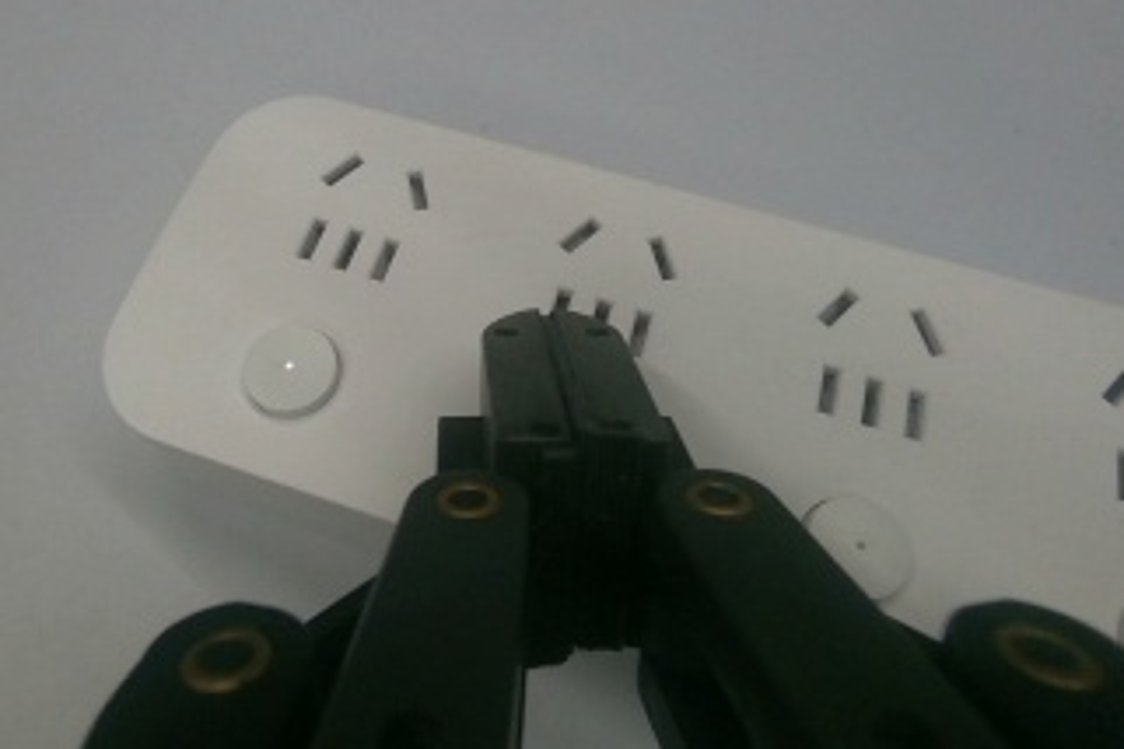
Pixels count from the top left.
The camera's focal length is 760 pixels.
please estimate depth for the power strip
A: 4.8 inches
B: 2.5 inches
C: 9.3 inches
-> A: 4.8 inches
Teleop here, how wide is the round white button so I can set the jaws?
-> 0.6 inches
